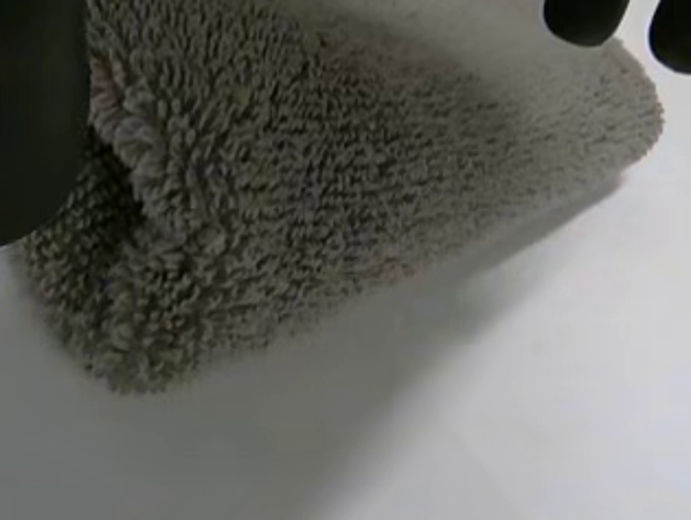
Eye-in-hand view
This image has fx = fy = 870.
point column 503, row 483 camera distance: 184 millimetres.
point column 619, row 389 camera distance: 223 millimetres.
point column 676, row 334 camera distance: 252 millimetres.
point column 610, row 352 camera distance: 232 millimetres.
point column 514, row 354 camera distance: 213 millimetres.
